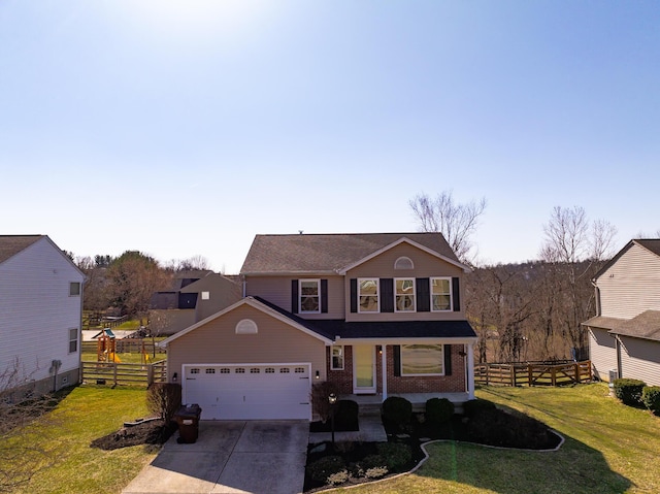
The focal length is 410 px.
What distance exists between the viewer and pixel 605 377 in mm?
22938

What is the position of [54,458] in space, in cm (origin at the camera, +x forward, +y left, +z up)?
(1095, 739, -566)

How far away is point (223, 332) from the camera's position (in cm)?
1523

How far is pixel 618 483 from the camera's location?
1038 cm

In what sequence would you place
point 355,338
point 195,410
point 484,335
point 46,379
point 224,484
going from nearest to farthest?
1. point 224,484
2. point 195,410
3. point 355,338
4. point 46,379
5. point 484,335

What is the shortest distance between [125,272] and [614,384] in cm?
5978

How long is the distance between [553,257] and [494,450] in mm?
31889

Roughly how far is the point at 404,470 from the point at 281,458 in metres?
3.56

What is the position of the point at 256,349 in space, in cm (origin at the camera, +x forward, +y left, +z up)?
(1515, 273, -379)

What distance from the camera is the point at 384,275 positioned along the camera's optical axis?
18.0 metres

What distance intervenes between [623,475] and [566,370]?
583 inches

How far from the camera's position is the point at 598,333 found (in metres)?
23.6

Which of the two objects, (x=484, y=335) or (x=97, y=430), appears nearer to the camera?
(x=97, y=430)

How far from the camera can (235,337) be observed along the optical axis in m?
15.2

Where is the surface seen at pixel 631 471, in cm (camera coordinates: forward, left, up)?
(1112, -821, -612)

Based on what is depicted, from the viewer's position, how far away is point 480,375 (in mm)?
24031

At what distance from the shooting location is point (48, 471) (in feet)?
35.9

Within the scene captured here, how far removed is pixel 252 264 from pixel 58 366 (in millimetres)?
10927

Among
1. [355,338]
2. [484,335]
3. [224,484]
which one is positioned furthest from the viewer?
[484,335]

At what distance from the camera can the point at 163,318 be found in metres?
38.8

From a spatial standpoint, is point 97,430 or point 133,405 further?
point 133,405

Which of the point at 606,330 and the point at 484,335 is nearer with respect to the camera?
the point at 606,330

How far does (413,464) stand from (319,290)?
28.7 ft
